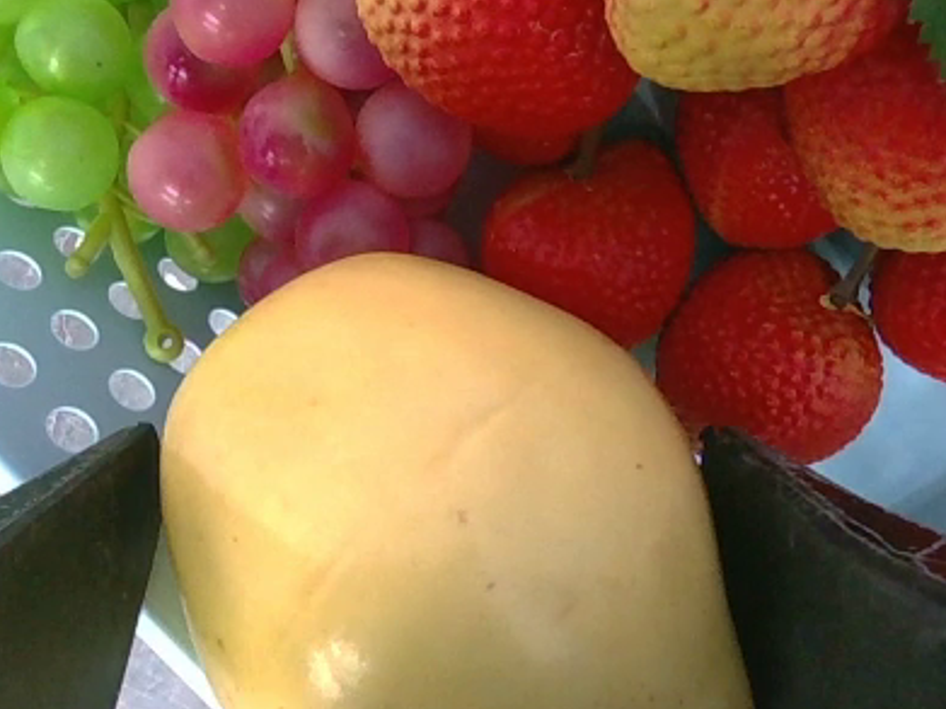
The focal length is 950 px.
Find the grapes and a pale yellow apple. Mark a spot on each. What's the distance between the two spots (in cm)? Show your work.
Grapes: at (148, 13), depth: about 15.4 cm
Pale yellow apple: at (439, 477), depth: about 10.3 cm
Difference across the image: about 8.3 cm
Depth difference = 15.4 - 10.3 = 5.1 cm
Straight-line distance = sqrt(difference across the image^2 + depth difference^2) = sqrt(8.3^2 + 5.1^2) = 9.7 cm
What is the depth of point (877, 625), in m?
0.09
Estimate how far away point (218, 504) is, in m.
0.11
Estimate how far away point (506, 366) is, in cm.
11.0
